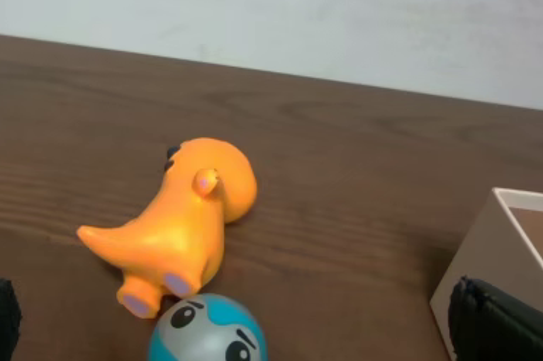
- Turning the photo upside down by flipping it top to bottom, on which side would the orange dinosaur toy appear, right or left?
= left
- If you cropped rows off the bottom of the photo one at a time, which of the orange dinosaur toy or the blue face ball would disappear first?
= the blue face ball
- Looking from the bottom of the picture upward, is the orange dinosaur toy seen later than the blue face ball?
= yes
